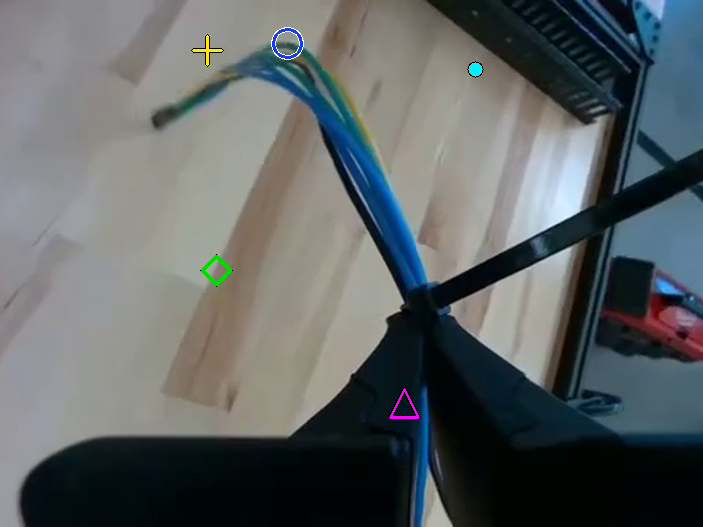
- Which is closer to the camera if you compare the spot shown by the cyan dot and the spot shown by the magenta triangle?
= spot shown by the magenta triangle
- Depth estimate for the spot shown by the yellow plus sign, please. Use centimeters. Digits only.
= 33.4
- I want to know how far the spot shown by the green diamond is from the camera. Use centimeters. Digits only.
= 32.5
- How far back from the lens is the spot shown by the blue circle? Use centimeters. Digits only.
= 34.9
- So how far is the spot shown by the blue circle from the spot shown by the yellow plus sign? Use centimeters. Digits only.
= 5.7
